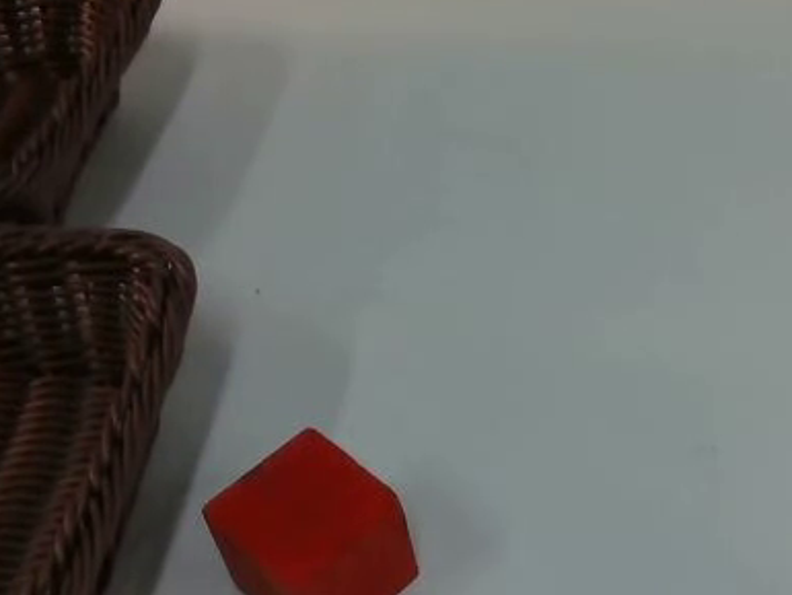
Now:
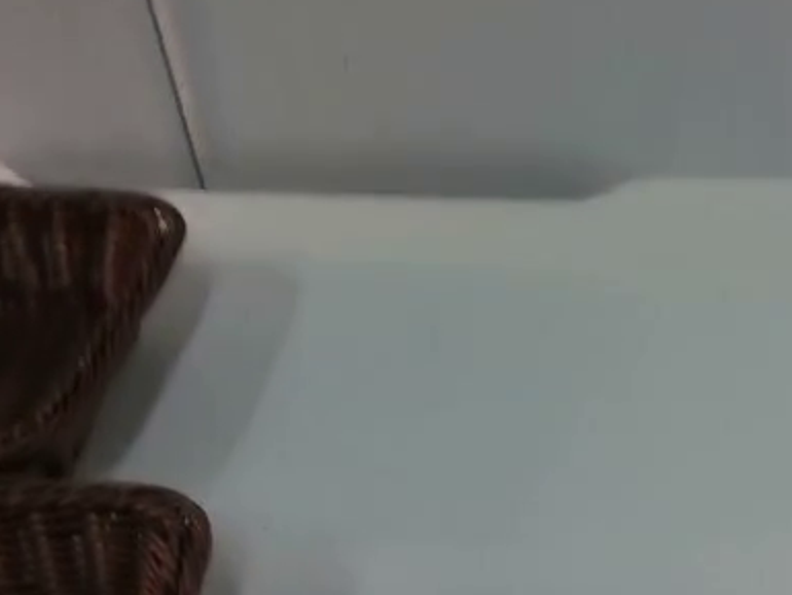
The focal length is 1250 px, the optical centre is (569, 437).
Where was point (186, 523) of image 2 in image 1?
[169, 267]
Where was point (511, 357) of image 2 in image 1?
[512, 128]
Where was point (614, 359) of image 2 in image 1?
[621, 129]
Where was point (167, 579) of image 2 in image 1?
[151, 320]
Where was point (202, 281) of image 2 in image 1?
[187, 52]
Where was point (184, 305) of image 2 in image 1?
[167, 78]
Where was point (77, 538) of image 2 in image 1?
[57, 288]
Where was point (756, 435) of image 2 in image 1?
[770, 203]
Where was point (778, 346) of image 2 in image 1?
out of view
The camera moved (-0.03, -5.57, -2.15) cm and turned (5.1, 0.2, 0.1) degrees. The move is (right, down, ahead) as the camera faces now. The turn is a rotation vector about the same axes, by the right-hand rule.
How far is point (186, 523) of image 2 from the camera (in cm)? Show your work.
Match in image 1: (169, 267)
Lens distortion: small
With the camera's turn undone = (169, 267) rotated by (-5.1, -0.2, -0.1) degrees = (167, 380)
Disparity in y = 380 - 523 = -143 px
Pixels from centre = 380 - 437 = -57 px
Depth = (focal length * move down - pixels from centre * move ahead) / disparity = (1250 * (-5.57) - (-57) * (-2.15)) / (-143) = (-6962.5 - 122.55) / (-143) = -7085.05 / (-143) = 49.5 cm
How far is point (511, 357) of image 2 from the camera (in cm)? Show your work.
Match in image 1: (512, 128)
Lens distortion: small
With the camera's turn undone = (512, 128) rotated by (-5.1, -0.2, -0.1) degrees = (508, 244)
Disparity in y = 244 - 357 = -113 px
Pixels from centre = 244 - 437 = -193 px
Depth = (focal length * move down - pixels from centre * move ahead) / disparity = (1250 * (-5.57) - (-193) * (-2.15)) / (-113) = (-6962.5 - 414.95) / (-113) = -7377.45 / (-113) = 65.3 cm
